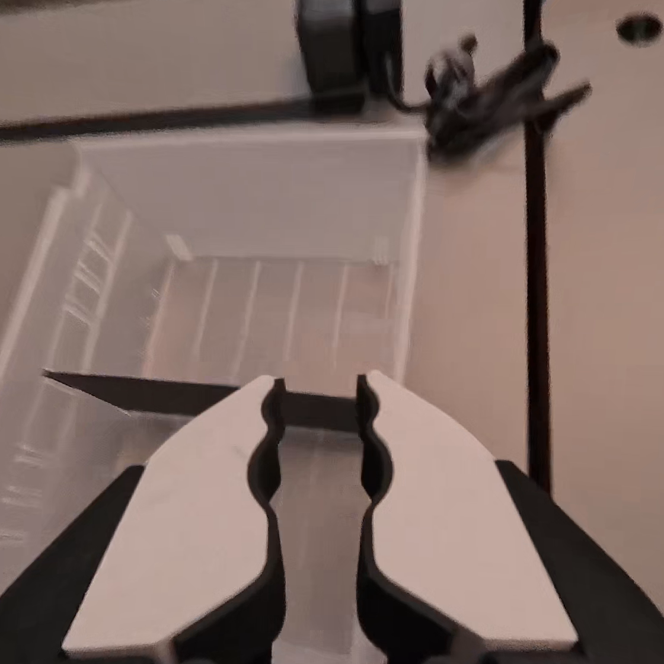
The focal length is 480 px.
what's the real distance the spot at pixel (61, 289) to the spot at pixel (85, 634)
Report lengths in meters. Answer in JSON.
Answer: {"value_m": 0.274}
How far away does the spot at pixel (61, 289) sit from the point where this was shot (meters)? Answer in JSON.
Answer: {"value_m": 0.291}
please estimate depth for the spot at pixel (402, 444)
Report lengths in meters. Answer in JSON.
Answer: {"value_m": 0.097}
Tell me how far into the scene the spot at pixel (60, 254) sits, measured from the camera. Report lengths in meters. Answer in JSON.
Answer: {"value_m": 0.293}
